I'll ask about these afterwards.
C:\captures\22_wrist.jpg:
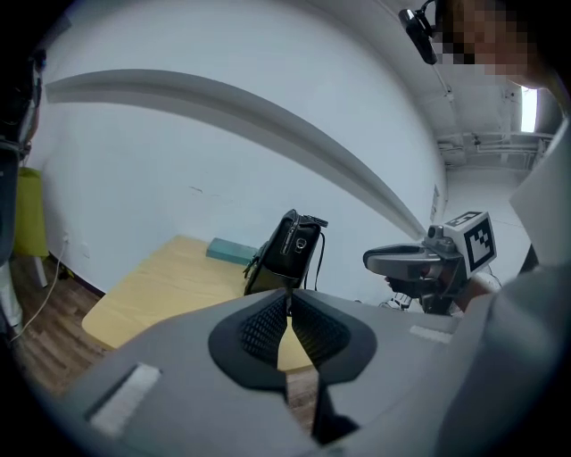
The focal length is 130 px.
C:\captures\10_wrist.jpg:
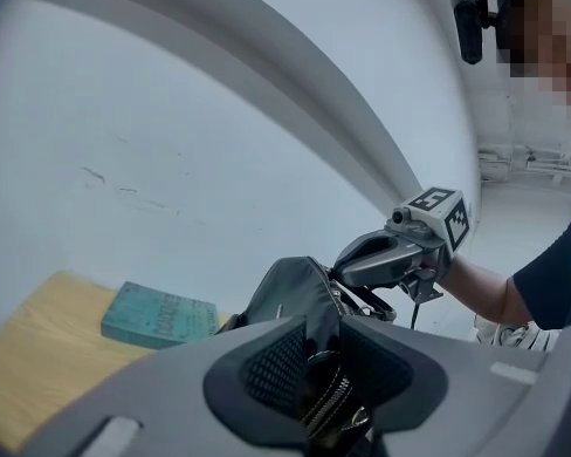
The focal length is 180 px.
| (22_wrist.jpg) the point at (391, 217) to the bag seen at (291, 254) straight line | 133 centimeters. |
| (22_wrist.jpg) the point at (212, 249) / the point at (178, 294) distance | 27 centimeters. |
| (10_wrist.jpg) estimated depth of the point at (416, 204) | 20 centimeters. |
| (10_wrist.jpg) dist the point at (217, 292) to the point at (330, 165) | 53 centimeters. |
